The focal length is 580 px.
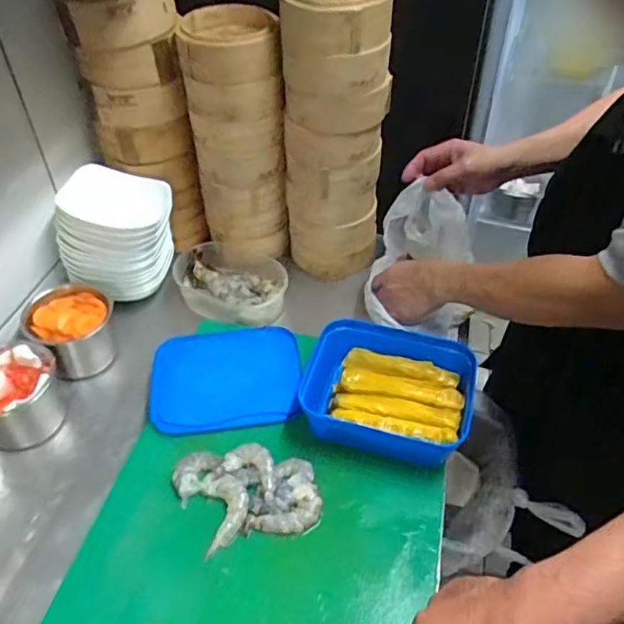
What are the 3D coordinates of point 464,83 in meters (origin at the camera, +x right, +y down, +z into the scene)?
(0.320, -0.481, 1.202)

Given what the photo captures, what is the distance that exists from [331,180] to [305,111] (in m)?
0.111

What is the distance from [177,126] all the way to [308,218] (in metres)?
0.248

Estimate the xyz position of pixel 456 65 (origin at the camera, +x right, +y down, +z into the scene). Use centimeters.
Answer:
(28.1, -47.8, 111.0)

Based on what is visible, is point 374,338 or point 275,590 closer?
point 275,590

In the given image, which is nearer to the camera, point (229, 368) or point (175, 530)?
point (175, 530)

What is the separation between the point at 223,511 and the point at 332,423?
16.0 cm

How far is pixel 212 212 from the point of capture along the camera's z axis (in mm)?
967

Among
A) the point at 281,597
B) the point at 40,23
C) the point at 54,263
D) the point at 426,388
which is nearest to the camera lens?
the point at 281,597

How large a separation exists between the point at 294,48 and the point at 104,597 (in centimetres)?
67.3

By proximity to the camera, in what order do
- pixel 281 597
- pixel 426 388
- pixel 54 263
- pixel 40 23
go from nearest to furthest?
pixel 281 597, pixel 426 388, pixel 40 23, pixel 54 263

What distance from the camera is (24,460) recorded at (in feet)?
2.617

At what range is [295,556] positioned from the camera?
0.630 m

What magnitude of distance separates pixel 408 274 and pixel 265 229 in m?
0.279

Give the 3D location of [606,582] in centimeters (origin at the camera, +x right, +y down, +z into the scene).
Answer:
(21.7, 19.9, 43.6)

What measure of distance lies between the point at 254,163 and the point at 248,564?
22.45 inches

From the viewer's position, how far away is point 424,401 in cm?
72.1

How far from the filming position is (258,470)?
68.6 centimetres

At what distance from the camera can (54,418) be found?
2.634ft

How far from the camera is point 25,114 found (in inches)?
31.83

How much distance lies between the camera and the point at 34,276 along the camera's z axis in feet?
3.013

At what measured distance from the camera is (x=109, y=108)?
85.3 centimetres

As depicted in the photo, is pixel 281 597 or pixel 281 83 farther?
pixel 281 83
